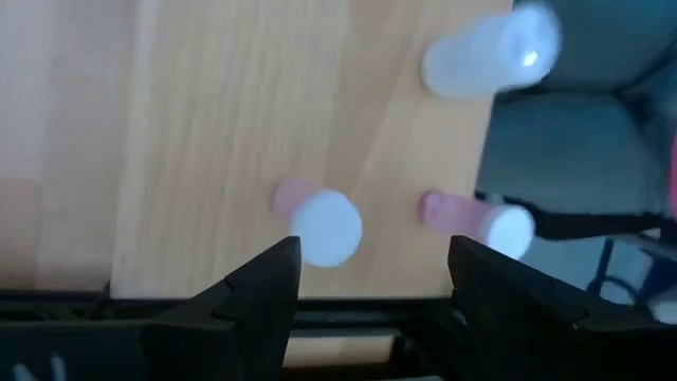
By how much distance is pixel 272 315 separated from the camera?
3.08 inches

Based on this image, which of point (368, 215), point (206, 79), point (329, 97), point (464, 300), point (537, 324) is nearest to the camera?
point (537, 324)

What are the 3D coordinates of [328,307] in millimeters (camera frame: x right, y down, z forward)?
(-9, 74, 223)

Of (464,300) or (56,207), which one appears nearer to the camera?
(464,300)

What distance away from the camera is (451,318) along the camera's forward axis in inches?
9.26

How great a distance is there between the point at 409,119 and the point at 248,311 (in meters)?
0.16

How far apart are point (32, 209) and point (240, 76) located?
13.4cm

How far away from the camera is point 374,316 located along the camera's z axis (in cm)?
24.3

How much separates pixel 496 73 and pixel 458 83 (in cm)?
2.5

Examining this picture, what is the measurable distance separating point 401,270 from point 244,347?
163 mm

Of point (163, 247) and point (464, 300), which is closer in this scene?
point (464, 300)

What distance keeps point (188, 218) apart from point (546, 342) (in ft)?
0.50

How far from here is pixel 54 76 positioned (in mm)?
174

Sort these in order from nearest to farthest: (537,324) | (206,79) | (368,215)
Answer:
(537,324)
(206,79)
(368,215)

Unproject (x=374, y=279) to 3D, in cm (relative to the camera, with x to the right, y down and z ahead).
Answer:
(2.0, 5.3, 21.0)

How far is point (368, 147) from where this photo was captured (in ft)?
0.63

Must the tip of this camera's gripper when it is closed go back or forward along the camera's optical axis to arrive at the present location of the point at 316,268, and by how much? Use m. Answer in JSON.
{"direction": "forward", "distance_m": 0.085}

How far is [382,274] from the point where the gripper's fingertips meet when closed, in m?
0.11

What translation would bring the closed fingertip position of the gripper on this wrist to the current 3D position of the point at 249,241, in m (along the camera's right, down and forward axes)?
(-0.058, 0.006, 0.069)

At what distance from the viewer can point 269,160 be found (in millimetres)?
175

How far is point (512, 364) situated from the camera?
0.236 feet

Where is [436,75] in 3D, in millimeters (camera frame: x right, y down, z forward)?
(51, -64, 185)

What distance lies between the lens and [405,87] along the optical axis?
194 millimetres

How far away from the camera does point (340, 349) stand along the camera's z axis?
0.853ft

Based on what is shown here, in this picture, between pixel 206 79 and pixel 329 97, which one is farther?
pixel 329 97

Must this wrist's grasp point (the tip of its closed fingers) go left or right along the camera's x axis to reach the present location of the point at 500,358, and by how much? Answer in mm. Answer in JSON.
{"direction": "right", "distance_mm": 26}
